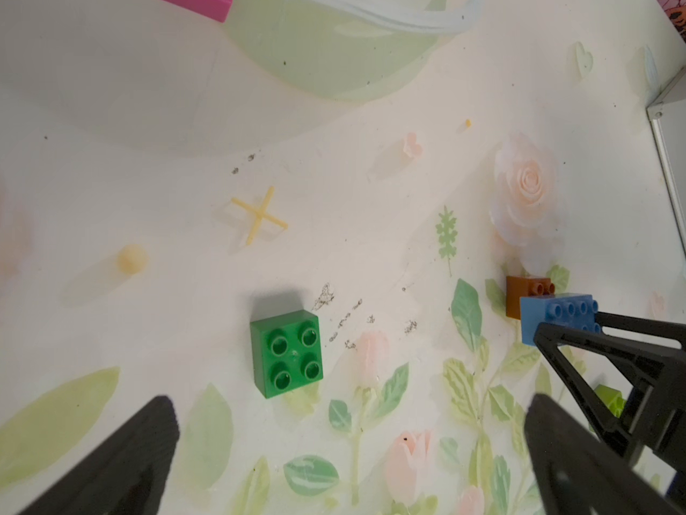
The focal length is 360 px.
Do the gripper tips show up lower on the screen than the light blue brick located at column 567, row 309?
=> Yes.
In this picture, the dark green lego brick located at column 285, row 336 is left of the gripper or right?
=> Left, no doubt.
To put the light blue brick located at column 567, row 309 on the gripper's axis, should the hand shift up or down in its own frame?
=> For pointing at the light blue brick located at column 567, row 309, the required vertical shift in the gripper's frame is down.
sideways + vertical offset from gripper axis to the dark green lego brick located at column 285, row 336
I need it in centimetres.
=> Shift 3.4 centimetres to the left and 4.3 centimetres down.
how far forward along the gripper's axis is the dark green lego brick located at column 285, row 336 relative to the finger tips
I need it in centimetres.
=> 7.2 centimetres forward.
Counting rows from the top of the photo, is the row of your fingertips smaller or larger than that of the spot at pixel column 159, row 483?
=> The row number is smaller for the fingertips.
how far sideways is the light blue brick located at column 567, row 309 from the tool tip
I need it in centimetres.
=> Probably 15.4 centimetres to the right.
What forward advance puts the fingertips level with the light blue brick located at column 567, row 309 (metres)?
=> About 0.141 metres, forward only.
